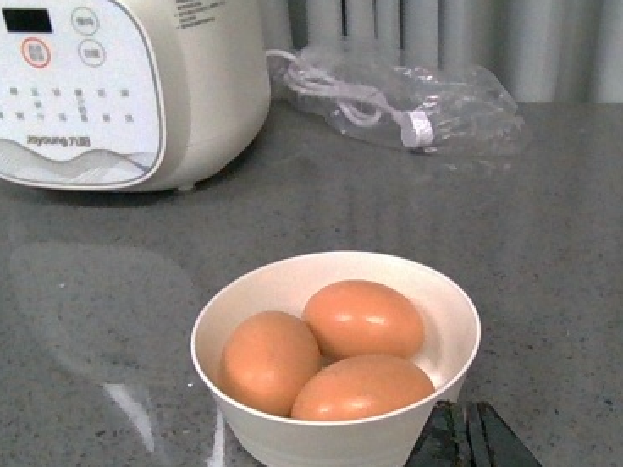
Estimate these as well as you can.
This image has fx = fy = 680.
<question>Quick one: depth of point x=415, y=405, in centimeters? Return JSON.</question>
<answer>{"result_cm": 22.9}</answer>
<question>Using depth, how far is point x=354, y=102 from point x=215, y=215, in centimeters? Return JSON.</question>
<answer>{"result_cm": 20.2}</answer>
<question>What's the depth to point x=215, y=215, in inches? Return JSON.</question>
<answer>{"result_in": 19.0}</answer>
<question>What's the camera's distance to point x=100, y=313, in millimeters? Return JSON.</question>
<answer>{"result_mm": 382}</answer>
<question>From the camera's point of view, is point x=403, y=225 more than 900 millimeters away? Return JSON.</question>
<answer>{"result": false}</answer>
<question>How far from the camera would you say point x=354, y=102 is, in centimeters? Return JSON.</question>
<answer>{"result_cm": 61.8}</answer>
